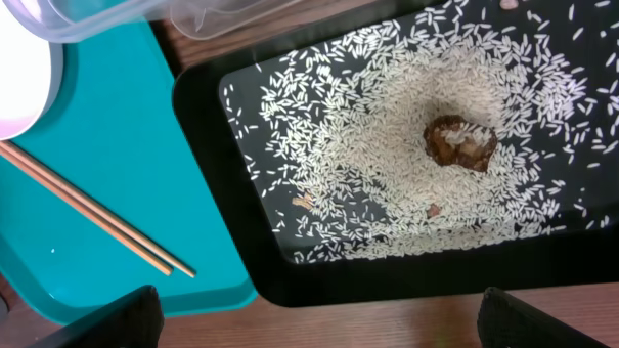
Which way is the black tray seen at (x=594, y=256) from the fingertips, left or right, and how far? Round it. Right: 0.18 m
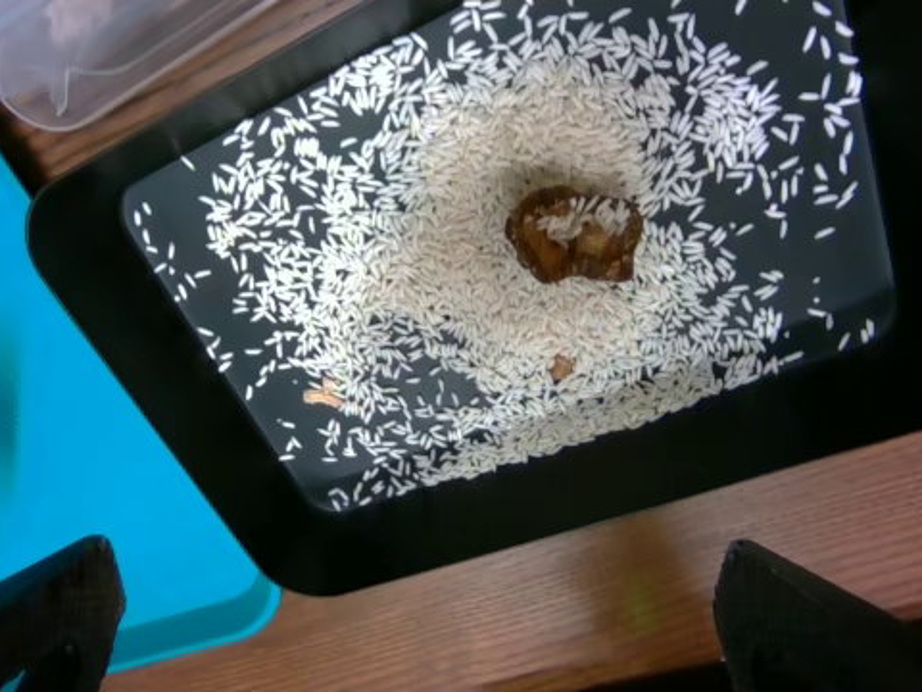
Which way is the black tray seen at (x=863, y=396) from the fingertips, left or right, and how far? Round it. Right: 0.16 m
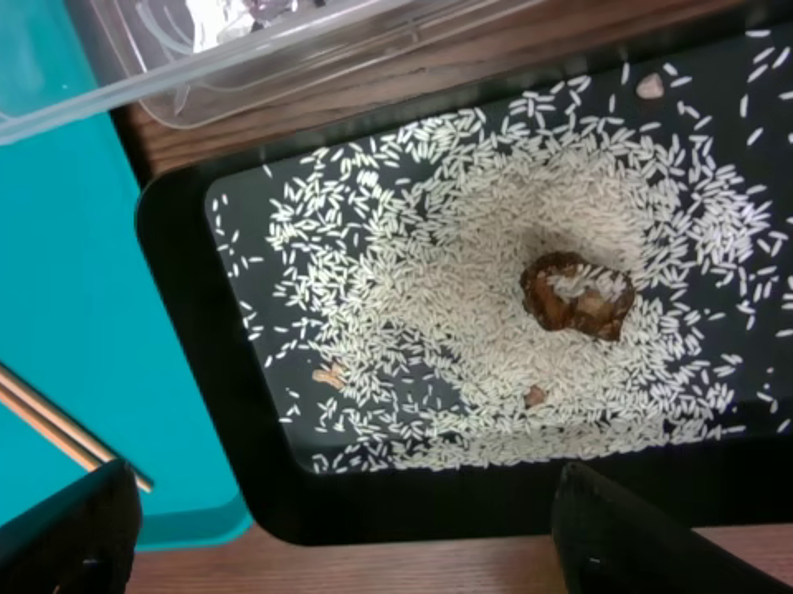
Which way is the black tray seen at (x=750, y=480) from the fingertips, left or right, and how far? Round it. Right: 0.17 m
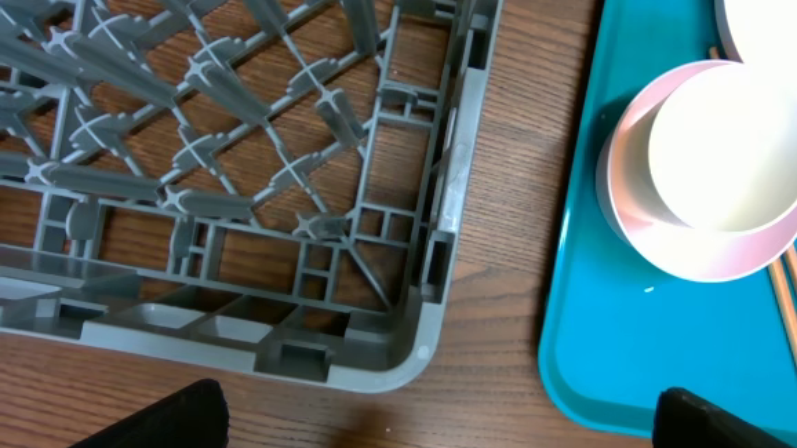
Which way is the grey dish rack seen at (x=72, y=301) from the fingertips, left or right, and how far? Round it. Left: 0.16 m
